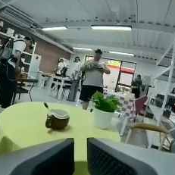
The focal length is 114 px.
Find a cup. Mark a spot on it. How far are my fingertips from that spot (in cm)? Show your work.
Where the fingertips would meet: pixel (85, 131), depth ≈ 11.0 cm
Cup: pixel (57, 121), depth ≈ 43.1 cm
Ahead = object depth - fingertip depth = 43.1 - 11.0 = 32.1 cm
Right of the fingertips ≈ -8.7 cm
Down from the fingertips ≈ 11.3 cm
Total distance = sqrt(ahead^2 + right^2 + down^2) = sqrt(32.1^2 + (-8.7)^2 + 11.3^2) = 35.1 cm
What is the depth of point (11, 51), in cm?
178.5
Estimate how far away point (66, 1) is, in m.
2.665
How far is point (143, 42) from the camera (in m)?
3.874
